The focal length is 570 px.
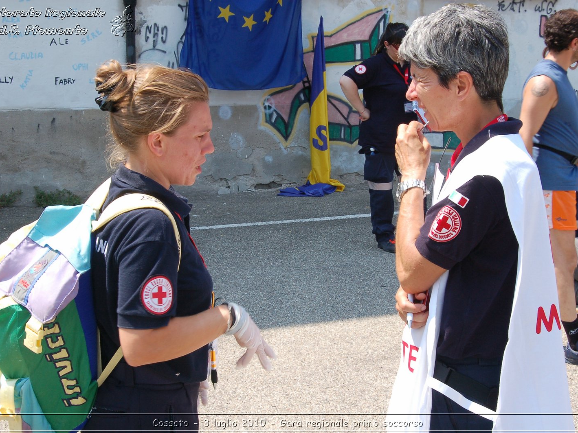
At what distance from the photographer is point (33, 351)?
56.8 inches

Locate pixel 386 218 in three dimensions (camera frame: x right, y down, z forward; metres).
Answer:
(0.97, 0.02, 5.70)

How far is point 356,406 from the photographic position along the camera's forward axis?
304 centimetres

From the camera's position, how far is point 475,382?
160cm

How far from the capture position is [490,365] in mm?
1604

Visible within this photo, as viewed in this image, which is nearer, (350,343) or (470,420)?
(470,420)

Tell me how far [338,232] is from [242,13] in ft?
11.8

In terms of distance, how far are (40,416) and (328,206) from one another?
6336 mm

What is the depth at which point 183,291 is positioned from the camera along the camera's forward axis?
1592mm

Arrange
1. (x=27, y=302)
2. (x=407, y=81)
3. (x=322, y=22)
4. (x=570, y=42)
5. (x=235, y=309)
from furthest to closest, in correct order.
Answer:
(x=322, y=22) → (x=407, y=81) → (x=570, y=42) → (x=235, y=309) → (x=27, y=302)

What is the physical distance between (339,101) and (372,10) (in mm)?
1500

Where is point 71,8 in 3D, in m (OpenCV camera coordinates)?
(-2.85, -2.73, 7.47)

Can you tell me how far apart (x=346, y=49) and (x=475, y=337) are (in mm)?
7834

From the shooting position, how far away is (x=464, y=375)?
5.27 feet

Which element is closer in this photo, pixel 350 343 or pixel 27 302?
pixel 27 302

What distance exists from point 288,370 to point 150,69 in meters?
2.23

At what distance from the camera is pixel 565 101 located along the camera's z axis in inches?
131

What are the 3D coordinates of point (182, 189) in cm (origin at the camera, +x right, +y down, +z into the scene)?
(-154, -39, 826)

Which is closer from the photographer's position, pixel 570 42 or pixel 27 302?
pixel 27 302

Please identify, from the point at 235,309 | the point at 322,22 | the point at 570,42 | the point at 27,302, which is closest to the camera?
the point at 27,302

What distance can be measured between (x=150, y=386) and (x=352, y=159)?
7.66 m

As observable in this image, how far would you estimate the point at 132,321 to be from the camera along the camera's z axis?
1.45 m

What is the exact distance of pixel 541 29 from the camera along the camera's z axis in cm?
977
